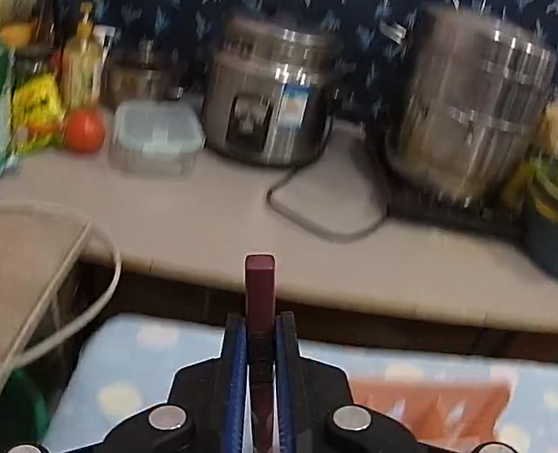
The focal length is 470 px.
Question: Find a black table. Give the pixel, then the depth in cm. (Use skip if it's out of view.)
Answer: skip

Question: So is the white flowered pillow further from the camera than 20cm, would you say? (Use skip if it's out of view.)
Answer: skip

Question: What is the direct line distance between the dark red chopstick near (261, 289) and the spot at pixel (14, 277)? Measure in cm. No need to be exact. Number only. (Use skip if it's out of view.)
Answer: 45

